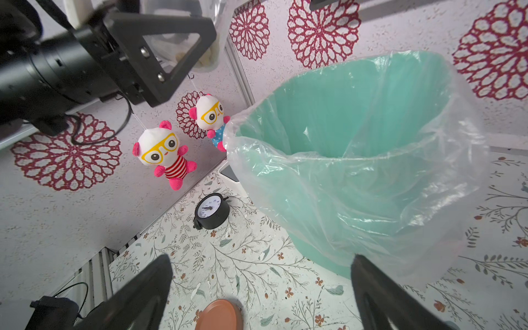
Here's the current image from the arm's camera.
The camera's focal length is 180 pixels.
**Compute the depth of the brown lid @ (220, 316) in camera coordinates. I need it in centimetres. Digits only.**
31.7

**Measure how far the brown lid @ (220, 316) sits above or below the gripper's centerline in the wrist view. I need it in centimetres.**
27.7 down

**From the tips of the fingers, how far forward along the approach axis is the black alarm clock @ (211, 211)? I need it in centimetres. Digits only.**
32.1

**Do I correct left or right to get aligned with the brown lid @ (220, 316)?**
left

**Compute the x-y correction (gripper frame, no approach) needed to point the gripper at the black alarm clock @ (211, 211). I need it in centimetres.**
13.7 to the left, 24.2 down

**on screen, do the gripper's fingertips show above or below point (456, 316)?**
above

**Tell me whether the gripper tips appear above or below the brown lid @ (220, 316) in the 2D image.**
above

